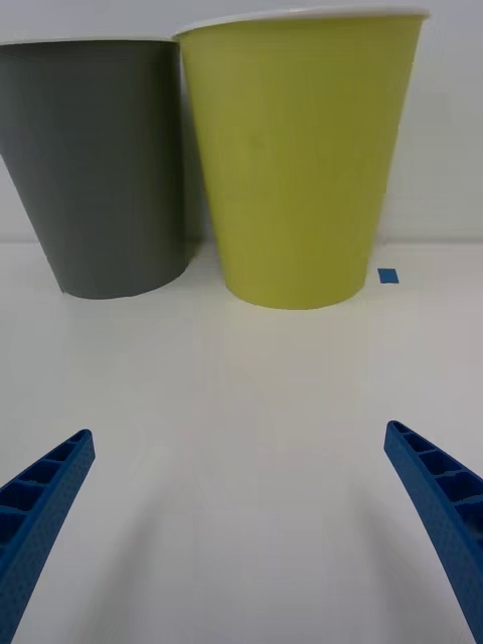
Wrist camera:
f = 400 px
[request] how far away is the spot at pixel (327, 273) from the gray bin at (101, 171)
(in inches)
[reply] 8.8 inches.
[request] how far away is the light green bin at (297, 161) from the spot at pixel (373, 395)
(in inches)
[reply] 7.2 inches.
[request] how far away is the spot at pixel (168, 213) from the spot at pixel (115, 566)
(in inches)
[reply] 12.9 inches.
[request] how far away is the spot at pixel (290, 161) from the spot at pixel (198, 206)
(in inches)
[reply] 10.1 inches.
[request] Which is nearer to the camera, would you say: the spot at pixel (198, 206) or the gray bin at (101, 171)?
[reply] The gray bin at (101, 171).
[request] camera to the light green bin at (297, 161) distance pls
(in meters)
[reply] 0.299 meters.
